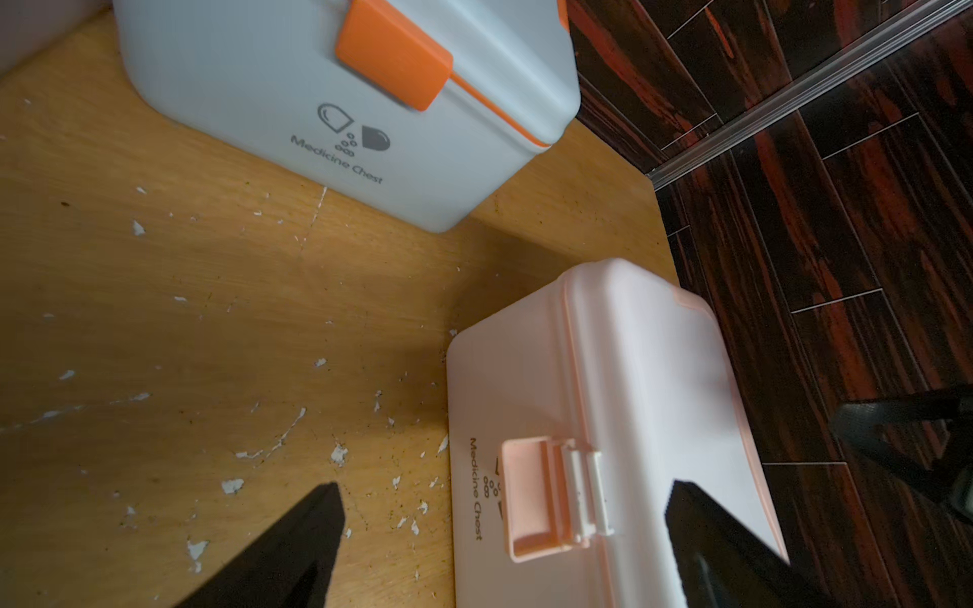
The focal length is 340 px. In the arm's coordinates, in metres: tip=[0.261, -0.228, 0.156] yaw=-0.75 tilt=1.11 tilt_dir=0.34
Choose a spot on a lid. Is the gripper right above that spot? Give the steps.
Lid: at (498, 47)
Going straight down, the gripper lands at: (321, 494)
Gap right in the picture ≈ -0.009 m, ignoring height (the point only appears right of the landing spot because of the viewpoint)
Gap up in the picture ≈ 0.179 m
Picture right, in the arm's axes = (cos(yaw), sin(yaw)) = (cos(-0.75), sin(-0.75)) = (0.732, -0.682)
Picture up, in the arm's axes = (-sin(yaw), cos(yaw)) = (0.682, 0.732)
Move = gap right × picture right + gap up × picture up = -0.009 × (0.732, -0.682) + 0.179 × (0.682, 0.732) = (0.115, 0.137) m
New position = tip + move = (0.261, -0.228) + (0.115, 0.137) = (0.376, -0.091) m
Length of the move = √(0.115² + 0.137²) = 0.179 m
Lined up (within 0.02 m)? 0.179 ≥ 0.02, so no
